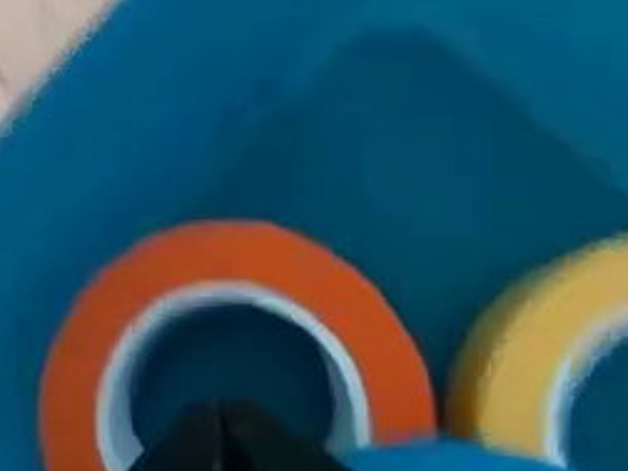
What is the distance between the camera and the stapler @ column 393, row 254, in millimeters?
stapler not found

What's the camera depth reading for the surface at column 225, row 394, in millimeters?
147 mm

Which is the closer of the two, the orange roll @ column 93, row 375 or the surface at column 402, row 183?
the orange roll @ column 93, row 375

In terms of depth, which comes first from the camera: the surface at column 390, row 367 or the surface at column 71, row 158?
the surface at column 390, row 367

